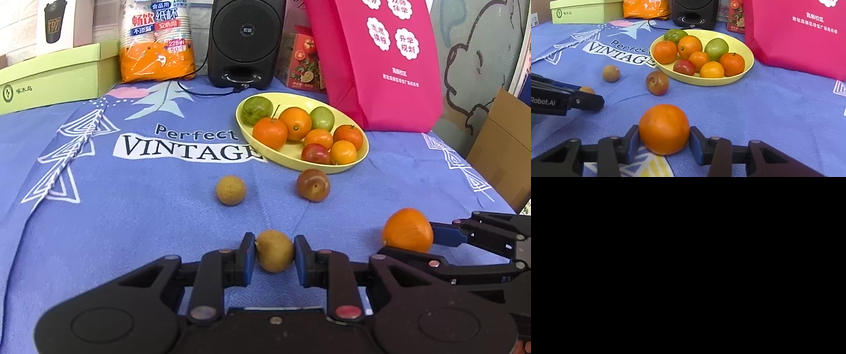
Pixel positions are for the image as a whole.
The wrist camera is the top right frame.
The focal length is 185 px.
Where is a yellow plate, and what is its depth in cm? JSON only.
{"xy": [748, 50], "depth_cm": 30.9}
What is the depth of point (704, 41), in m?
0.371
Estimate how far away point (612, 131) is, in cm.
18.1
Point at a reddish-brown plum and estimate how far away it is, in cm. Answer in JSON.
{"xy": [657, 83], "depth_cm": 22.8}
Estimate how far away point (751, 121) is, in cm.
18.8
